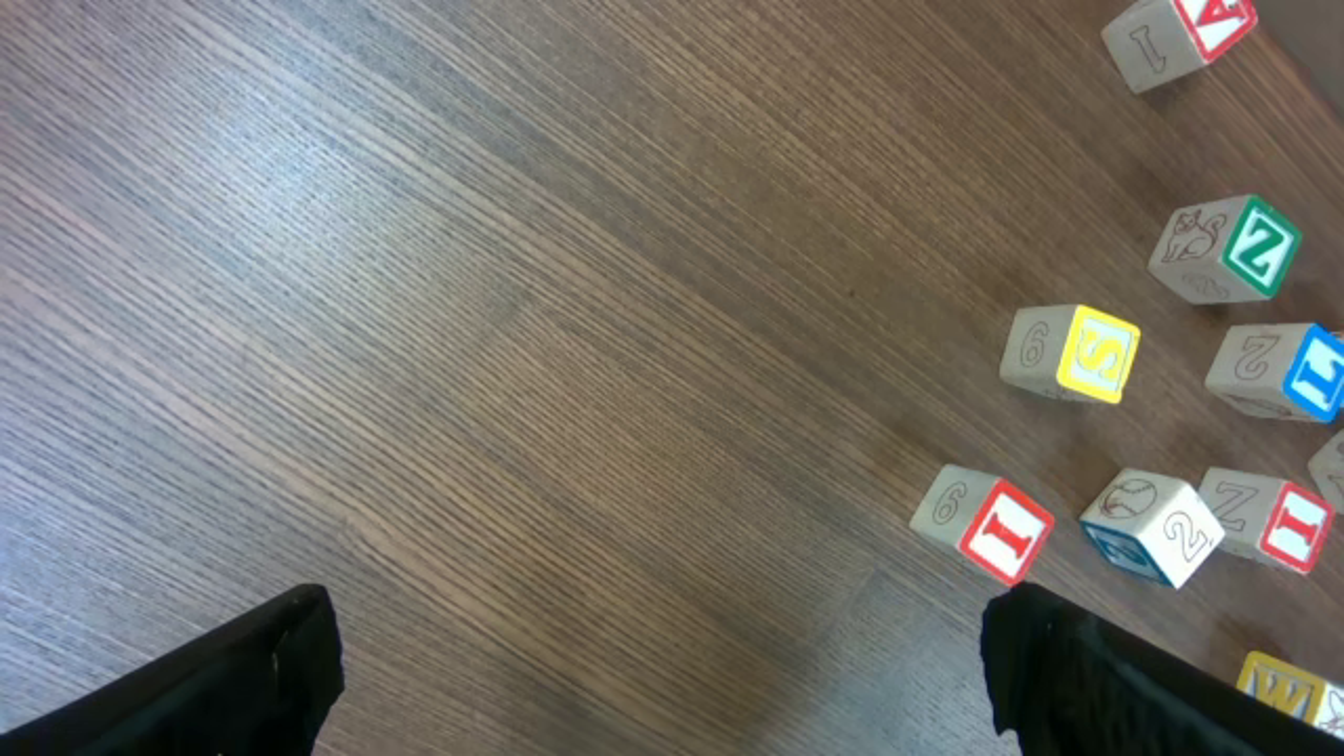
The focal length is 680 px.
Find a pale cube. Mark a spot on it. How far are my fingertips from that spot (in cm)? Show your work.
Where the fingertips would meet: pixel (667, 620), depth ≈ 9.5 cm
Pale cube: pixel (1156, 532), depth ≈ 25.3 cm
Ahead = object depth - fingertip depth = 25.3 - 9.5 = 15.8 cm
Right of the fingertips ≈ 18.1 cm
Down from the fingertips ≈ 2.3 cm
Total distance = √(ahead² + right² + down²) = √(15.8² + 18.1² + 2.3²) = 24.1 cm
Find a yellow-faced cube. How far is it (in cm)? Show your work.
Location: (1072, 349)
Edges: (1055, 397), (1085, 307)
Size in pixels = √((1085 - 1055)² + (397 - 307)²) = 95 px
Physical size ≈ 3.3 cm
Depth = focal length · physical size / size in pixels = 680 · 3.3 / 95 = 23.6 cm
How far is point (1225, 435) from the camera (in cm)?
29.5
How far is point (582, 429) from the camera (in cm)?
23.4
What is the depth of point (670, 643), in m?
0.243
